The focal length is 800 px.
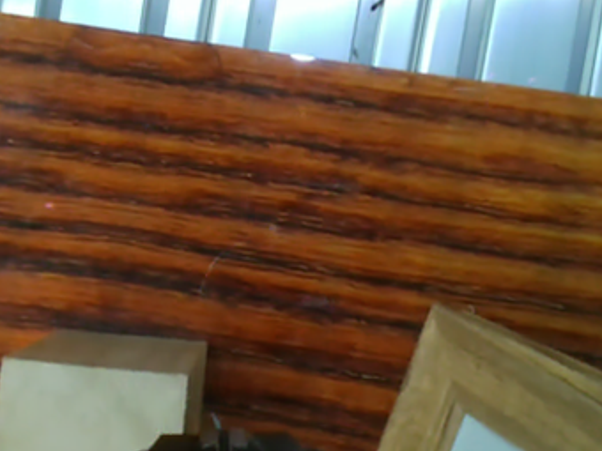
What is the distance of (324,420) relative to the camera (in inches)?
11.78

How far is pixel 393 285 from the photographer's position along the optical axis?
299 millimetres

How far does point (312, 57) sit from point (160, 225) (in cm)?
8.4

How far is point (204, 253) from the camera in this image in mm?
296

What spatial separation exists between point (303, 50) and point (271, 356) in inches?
4.51

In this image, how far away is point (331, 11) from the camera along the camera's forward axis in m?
0.298

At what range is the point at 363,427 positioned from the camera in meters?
0.300

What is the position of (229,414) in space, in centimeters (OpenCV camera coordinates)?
(-2.7, 7.1, 29.8)

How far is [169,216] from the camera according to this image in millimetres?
295

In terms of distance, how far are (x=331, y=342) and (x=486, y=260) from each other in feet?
0.210

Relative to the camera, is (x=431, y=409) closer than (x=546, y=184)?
Yes

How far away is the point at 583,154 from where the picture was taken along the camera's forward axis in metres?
0.302

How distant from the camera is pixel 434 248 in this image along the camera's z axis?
0.984 feet

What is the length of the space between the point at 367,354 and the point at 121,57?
14.3cm

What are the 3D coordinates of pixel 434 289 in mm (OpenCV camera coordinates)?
(49, 24, 300)

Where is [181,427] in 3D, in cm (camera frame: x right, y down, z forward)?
(-3.5, 6.0, 23.6)

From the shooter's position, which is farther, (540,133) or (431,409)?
(540,133)

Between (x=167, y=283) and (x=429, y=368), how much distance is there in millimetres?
99

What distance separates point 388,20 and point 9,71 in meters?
0.142

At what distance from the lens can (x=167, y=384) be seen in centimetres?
23.6
